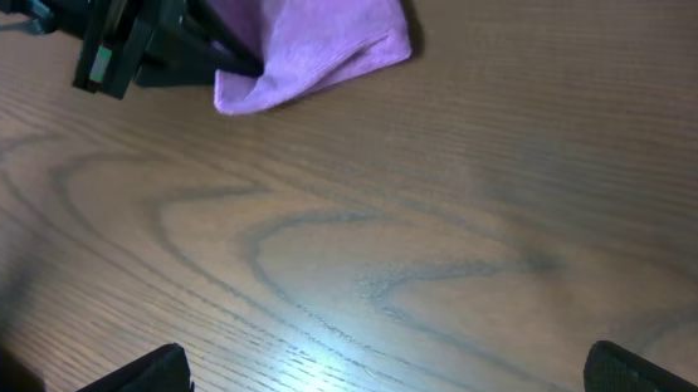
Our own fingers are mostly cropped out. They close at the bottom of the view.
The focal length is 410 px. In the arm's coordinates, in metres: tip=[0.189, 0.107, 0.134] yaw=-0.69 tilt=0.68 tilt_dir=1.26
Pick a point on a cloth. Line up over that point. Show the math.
Cloth: pixel (325, 42)
Where the gripper would land: (457, 333)
Gap right in the image ~ -0.082 m
Gap up in the image ~ 0.192 m
Image right, in the arm's axes = (cos(yaw), sin(yaw)) = (cos(-0.69), sin(-0.69)) = (0.771, -0.637)
Image up, in the arm's axes = (-sin(yaw), cos(yaw)) = (0.637, 0.771)
Move = gap right * image right + gap up * image up = -0.082 * (0.771, -0.637) + 0.192 * (0.637, 0.771) = (0.059, 0.200) m
New position = tip + move = (0.189, 0.107) + (0.059, 0.200) = (0.248, 0.307) m
Distance to move = sqrt(0.059**2 + 0.200**2) = 0.209 m
Lined up before the move (within 0.02 m)? 0.209 >= 0.02, so no
